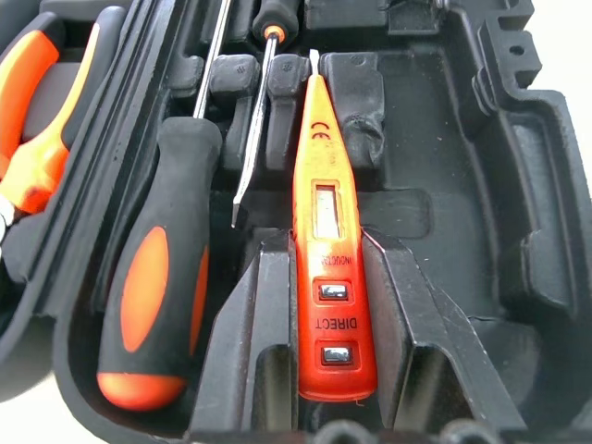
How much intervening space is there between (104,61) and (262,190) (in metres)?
0.083

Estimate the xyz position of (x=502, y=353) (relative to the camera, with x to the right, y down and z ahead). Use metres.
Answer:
(0.057, 0.036, 0.100)

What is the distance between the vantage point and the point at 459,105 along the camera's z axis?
0.451ft

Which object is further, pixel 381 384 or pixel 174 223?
pixel 174 223

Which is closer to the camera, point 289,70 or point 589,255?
point 589,255

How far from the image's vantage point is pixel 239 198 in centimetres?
11.5

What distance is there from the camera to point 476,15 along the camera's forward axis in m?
0.138

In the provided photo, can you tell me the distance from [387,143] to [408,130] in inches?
0.41

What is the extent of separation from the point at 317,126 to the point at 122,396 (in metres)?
0.090

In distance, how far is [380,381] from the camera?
74mm

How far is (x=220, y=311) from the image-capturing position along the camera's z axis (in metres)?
0.068

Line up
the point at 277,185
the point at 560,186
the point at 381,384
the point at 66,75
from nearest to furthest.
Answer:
the point at 381,384 → the point at 560,186 → the point at 277,185 → the point at 66,75

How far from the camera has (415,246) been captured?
0.119 metres

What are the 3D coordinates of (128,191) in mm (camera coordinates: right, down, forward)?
(-54, -11, 118)

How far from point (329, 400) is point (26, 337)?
0.085 meters

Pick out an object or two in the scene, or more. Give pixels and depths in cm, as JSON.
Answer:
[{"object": "screwdriver", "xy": [153, 296], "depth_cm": 9.4}]

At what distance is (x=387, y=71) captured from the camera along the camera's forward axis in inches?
6.00

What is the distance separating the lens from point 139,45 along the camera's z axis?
14.4cm
